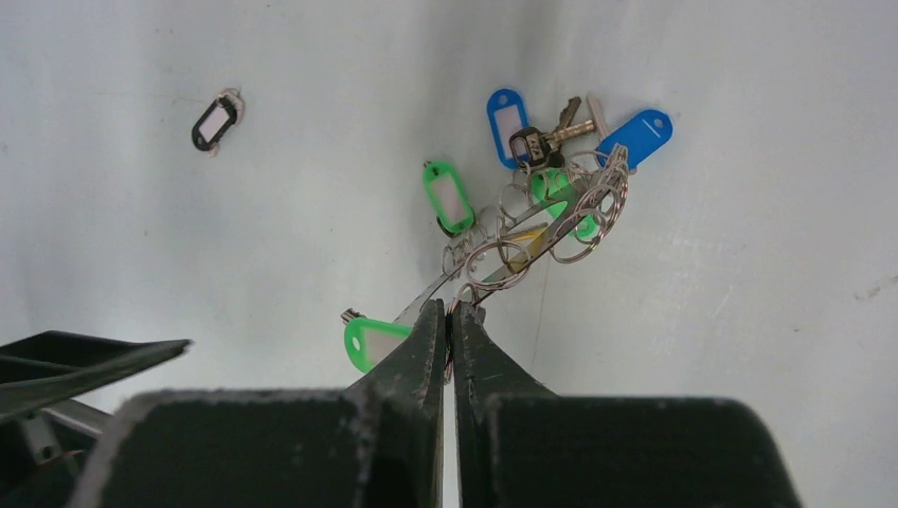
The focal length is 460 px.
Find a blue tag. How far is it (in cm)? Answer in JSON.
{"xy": [506, 113], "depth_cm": 27.7}
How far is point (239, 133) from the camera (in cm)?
33.8
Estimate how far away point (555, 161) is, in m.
0.27
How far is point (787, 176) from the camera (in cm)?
24.4
